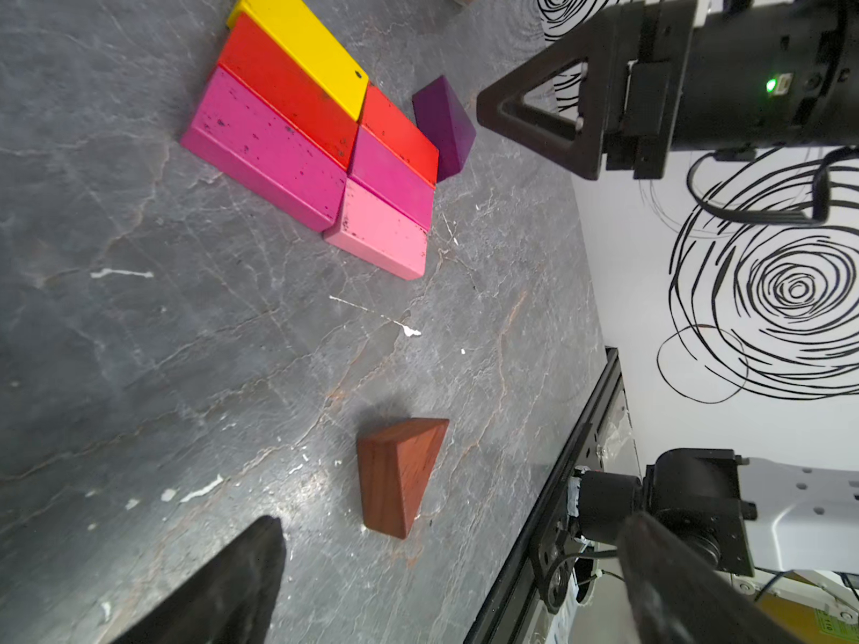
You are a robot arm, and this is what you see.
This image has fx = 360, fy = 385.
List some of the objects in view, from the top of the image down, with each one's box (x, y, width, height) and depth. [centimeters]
yellow block: [228, 0, 141, 121], 16.1 cm
red block: [219, 13, 139, 157], 14.4 cm
pink block: [181, 68, 166, 163], 13.5 cm
magenta block: [412, 76, 64, 105], 23.5 cm
red block: [360, 85, 79, 102], 19.9 cm
pink block: [349, 126, 86, 105], 19.2 cm
pink block: [323, 180, 104, 100], 18.4 cm
brown wooden triangular block: [358, 419, 91, 120], 16.6 cm

